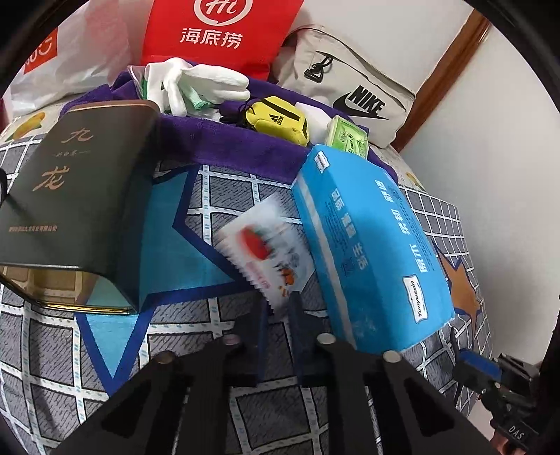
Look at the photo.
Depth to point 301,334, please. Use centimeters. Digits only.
8.5
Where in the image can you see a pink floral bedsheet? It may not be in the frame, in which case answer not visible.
not visible
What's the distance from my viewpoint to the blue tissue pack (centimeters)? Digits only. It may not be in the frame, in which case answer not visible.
11.2
